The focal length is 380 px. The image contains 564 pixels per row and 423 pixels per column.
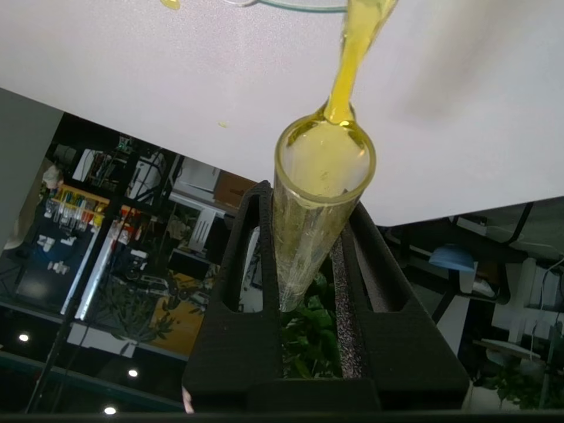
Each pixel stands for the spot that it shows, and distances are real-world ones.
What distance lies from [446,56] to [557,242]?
2714 millimetres

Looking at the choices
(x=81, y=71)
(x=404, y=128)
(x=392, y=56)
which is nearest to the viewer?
(x=392, y=56)

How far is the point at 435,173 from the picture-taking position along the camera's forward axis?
27.7 cm

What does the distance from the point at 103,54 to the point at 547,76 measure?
0.264 metres

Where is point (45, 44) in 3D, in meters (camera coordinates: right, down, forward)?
(-0.179, -0.126, 0.276)

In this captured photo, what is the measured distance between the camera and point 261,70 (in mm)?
217

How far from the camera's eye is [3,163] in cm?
68.9

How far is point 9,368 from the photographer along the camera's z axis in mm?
3606

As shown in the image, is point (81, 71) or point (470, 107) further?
point (81, 71)

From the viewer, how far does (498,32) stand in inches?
5.48

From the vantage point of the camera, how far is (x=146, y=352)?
12.450 ft

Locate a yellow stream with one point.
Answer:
(352, 53)

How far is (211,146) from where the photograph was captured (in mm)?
390

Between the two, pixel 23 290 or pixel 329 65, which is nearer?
pixel 329 65

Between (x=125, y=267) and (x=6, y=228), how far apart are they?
182.9 cm

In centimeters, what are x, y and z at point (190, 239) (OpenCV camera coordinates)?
(-69.2, 21.1, 284.6)

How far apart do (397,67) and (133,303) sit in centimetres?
391.9

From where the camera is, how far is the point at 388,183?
0.328m
